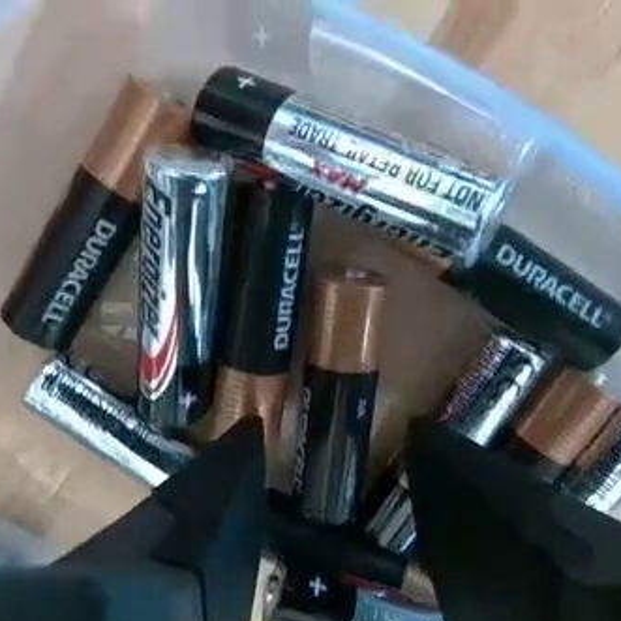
### How much distance separates the camera from the copper-topped black cylindrical battery at (271, 209)? Roughly is fine.
101 mm.

### What's the grasp width for the black-and-copper battery at (349, 289)? Roughly is fine.
13 mm.

### From where this photo was taken, how far away is the black-and-copper battery at (349, 289)? Roughly is fine.
102 mm.

### Next, the distance between the copper-topped black cylindrical battery at (271, 209) and the black-and-copper battery at (349, 289). Roughly is fine.
19 mm.

